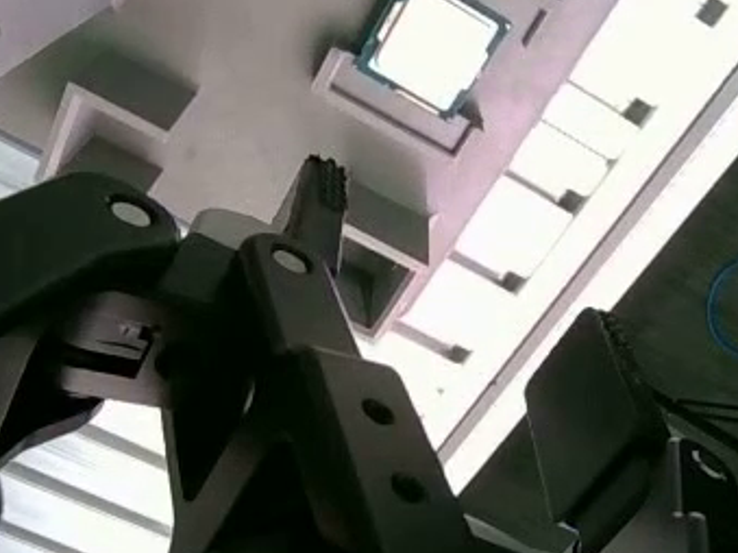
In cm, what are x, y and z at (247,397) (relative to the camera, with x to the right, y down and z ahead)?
(-1.5, 1.5, 10.4)

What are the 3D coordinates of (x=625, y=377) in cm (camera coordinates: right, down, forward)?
(4.1, 1.6, 13.7)

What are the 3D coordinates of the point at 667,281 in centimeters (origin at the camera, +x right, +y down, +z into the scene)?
(44.9, 0.9, 128.5)

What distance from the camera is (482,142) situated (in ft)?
1.01

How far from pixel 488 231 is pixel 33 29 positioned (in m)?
0.18

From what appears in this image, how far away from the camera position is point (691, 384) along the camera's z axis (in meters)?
1.37

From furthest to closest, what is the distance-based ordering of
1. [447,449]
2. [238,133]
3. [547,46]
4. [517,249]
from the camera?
1. [447,449]
2. [517,249]
3. [238,133]
4. [547,46]

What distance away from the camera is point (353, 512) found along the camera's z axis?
75 millimetres

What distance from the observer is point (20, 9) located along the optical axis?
20.2 centimetres

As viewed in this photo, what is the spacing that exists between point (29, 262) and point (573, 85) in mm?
245

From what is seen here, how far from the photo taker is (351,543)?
0.242 feet

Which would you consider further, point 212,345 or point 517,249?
point 517,249

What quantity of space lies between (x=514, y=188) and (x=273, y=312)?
23.4 cm

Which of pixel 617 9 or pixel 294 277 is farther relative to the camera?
pixel 617 9

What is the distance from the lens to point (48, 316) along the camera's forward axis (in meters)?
0.09

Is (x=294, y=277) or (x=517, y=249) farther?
(x=517, y=249)

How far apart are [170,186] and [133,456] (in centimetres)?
14.2

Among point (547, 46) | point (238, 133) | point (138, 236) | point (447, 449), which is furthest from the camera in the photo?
point (447, 449)

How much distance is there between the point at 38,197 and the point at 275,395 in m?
0.04

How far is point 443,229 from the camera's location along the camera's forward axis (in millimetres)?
326

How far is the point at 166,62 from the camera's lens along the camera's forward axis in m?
0.30

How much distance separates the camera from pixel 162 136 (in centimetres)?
27.0

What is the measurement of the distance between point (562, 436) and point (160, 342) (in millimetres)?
70
